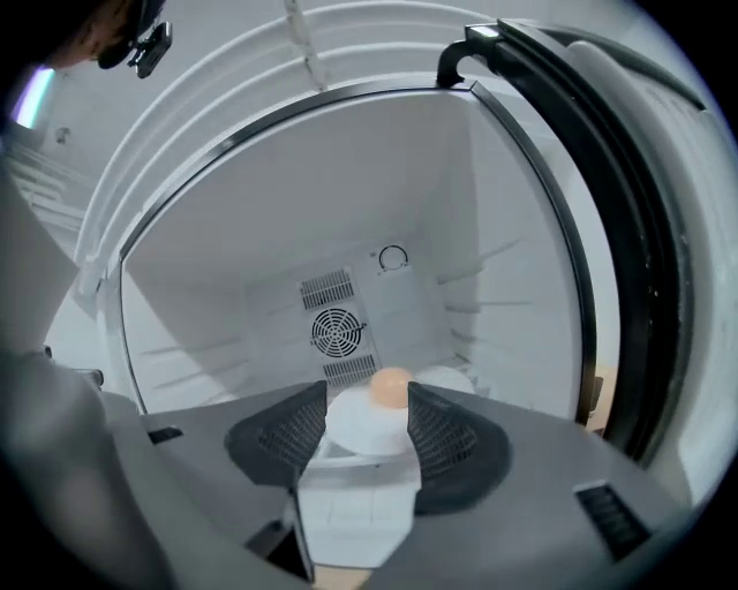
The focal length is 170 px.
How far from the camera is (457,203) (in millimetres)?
135

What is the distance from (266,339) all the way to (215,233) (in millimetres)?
212

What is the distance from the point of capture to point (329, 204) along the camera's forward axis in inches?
6.33

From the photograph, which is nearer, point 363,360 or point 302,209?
point 302,209

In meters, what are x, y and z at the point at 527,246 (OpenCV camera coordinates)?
(0.096, -0.030, 0.082)

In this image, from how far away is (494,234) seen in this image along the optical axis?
0.107m

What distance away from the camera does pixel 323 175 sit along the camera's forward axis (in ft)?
0.397

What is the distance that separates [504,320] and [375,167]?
165 millimetres

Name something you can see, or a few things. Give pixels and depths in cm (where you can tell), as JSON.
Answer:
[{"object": "fan grille", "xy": [336, 332], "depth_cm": 27.5}, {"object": "white plate", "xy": [360, 430]}]

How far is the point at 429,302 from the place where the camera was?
0.268 m

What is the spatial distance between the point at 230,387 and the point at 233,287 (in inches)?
6.94

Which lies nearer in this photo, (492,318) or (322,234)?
(492,318)

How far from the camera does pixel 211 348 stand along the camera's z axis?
0.203m

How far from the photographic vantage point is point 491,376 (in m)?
0.155

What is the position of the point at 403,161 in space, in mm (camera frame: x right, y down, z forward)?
(28, -112, 123)

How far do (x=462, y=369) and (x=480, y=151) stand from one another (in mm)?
233

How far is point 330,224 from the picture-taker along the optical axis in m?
0.198

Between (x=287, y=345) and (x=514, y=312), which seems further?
(x=287, y=345)
